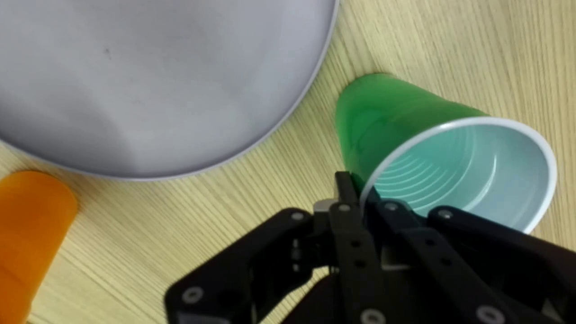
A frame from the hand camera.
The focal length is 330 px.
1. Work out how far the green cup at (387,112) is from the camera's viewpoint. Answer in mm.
165mm.
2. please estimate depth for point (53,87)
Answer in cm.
21.9cm.
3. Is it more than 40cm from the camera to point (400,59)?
No.
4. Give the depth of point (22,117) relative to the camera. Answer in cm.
22.4cm.
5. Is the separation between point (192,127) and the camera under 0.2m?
No.
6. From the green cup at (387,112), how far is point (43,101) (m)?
0.223m.
